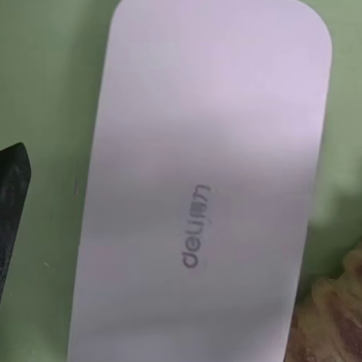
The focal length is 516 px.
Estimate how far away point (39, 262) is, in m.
0.172
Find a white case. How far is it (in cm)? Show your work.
Location: (187, 334)
Opposite edges: (85, 196), (306, 229)
Span in the image = sqrt((306 - 85)^2 + (229 - 196)^2) = 223 px
Actual span: about 6.2 cm
Distance = focal length * actual span / span in the image = 516 * 6.2 / 223 = 14.3 cm
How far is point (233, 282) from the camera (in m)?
0.142
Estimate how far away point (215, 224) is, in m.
0.140
